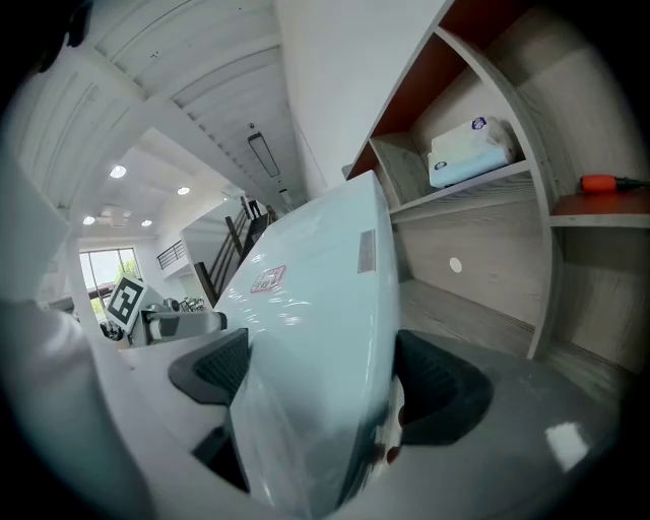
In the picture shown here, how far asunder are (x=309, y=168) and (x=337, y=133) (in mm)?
1445

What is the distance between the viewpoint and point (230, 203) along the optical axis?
4.75 m

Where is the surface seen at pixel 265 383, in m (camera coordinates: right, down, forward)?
(-0.032, 0.067, 0.065)

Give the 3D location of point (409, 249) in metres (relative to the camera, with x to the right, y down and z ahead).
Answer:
(0.364, -0.037, 0.617)

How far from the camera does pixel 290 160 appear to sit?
8.955ft

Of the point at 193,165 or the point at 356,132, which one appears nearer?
the point at 356,132

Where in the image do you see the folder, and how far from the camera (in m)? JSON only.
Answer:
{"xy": [315, 295], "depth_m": 0.096}

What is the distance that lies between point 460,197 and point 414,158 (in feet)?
0.55

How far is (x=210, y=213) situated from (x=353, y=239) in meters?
4.81

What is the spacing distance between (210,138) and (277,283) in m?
2.53

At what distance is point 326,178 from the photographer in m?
1.47

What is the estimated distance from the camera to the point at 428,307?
451 millimetres

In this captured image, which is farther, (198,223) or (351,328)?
(198,223)

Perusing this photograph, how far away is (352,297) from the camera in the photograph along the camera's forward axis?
81mm

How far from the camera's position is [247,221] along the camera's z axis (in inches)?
211.69

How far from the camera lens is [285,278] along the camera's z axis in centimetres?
11.6

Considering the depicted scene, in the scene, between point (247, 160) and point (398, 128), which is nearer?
point (398, 128)

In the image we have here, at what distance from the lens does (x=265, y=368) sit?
0.07m
